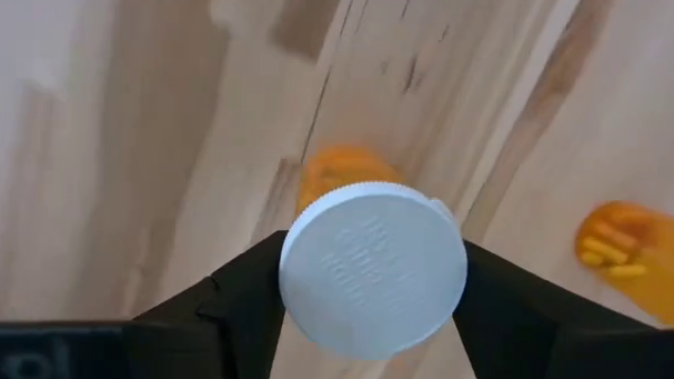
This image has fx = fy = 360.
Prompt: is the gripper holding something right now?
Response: yes, it's got something with a round white top between its fingers.

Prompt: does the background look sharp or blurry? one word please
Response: blurry

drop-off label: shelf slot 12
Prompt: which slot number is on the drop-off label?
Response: slot 12

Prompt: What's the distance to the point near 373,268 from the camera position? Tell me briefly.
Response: Roughly 85 millimeters from the viewpoint.

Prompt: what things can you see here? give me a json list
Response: ["round white cap", "black gripper fingers", "orange object behind the cap", "orange container with yellow pieces", "wooden surface"]

